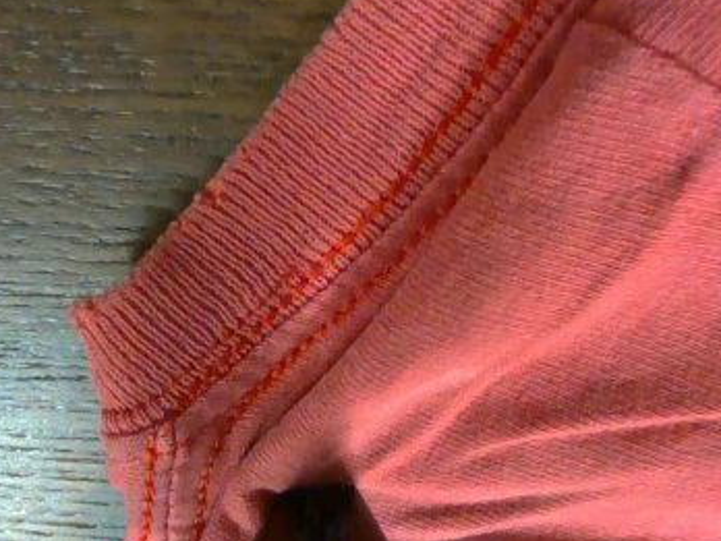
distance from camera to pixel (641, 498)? 9.5 cm
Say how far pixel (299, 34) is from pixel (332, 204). 1.9 cm
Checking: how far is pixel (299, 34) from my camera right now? 7.3 cm
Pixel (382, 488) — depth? 9.4 cm
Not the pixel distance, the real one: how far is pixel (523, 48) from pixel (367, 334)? 3.8 cm
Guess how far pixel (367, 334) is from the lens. 8.6 cm
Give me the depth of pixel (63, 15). 7.3 cm
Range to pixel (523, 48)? 7.4 cm
